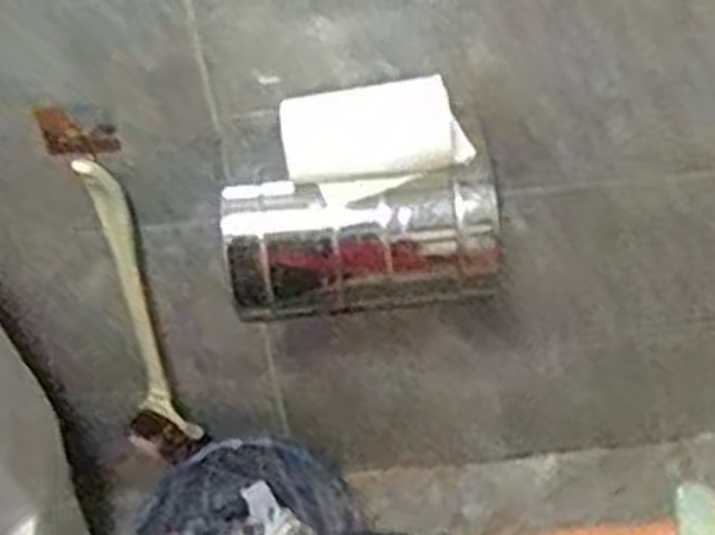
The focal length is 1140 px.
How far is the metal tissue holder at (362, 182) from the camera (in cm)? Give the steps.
Edges: (219, 221), (494, 177)
Physical size ≈ 20.9 cm
Size in the image = √((494 − 219)² + (221 − 177)²) = 278 px
Depth = focal length × physical size ÷ size in the image = 1140 × 20.9 ÷ 278 = 85.7 cm
